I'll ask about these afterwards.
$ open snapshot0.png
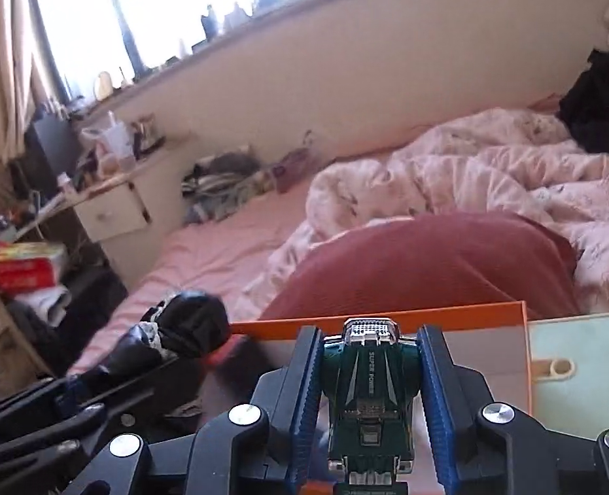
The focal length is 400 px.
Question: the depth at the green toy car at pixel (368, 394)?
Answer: about 10.1 cm

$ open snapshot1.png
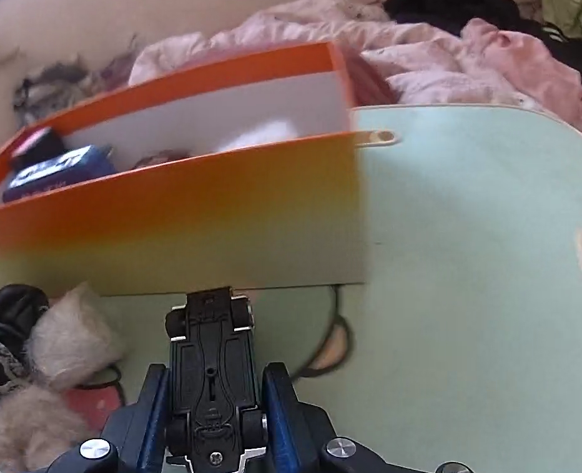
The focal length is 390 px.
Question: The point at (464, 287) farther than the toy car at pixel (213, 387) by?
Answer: about 4.7 cm

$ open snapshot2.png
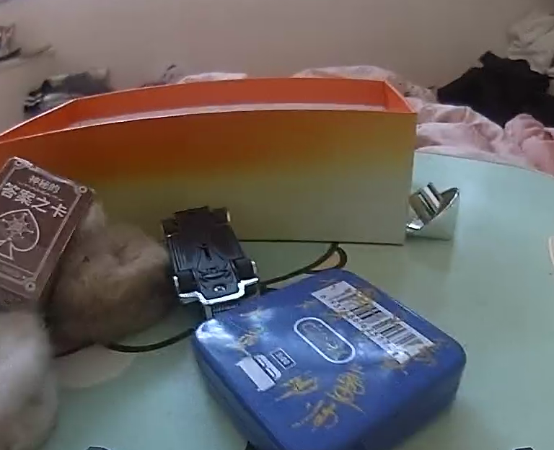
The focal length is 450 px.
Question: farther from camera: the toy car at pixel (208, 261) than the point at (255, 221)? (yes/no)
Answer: no

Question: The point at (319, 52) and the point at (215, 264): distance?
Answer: about 130.8 cm

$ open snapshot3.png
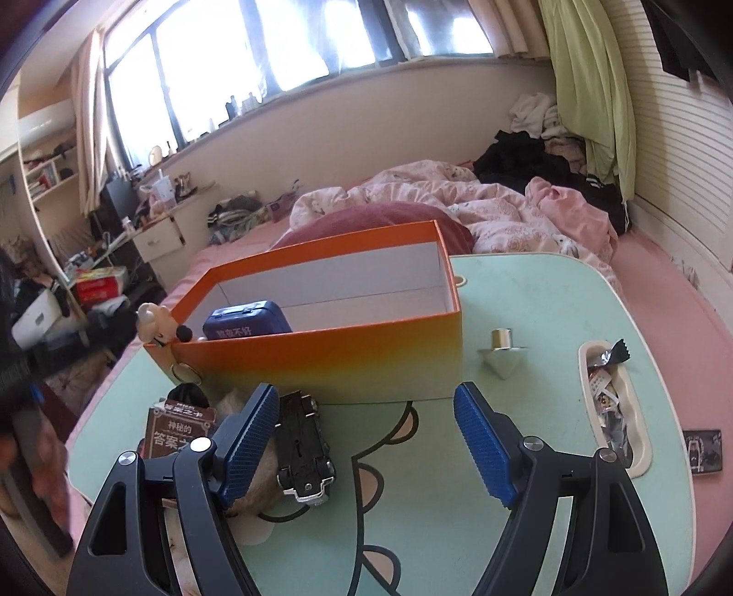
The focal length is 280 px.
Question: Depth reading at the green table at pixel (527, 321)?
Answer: about 20.0 cm

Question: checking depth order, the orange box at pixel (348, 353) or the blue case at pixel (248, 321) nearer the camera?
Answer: the orange box

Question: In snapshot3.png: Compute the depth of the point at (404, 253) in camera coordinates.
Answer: about 25.0 cm

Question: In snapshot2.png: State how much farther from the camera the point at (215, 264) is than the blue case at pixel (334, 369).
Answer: about 5.6 cm

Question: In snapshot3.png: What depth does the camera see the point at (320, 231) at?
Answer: about 37.9 cm

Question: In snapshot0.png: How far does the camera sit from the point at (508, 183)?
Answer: about 53.1 cm

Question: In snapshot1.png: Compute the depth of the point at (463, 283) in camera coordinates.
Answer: about 15.2 cm

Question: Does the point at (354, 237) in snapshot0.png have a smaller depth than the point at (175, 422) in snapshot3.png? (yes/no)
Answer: no

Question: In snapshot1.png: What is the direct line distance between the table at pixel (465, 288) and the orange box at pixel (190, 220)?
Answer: about 11.5 cm

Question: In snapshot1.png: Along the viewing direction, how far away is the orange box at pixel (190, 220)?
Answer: about 14.3 cm

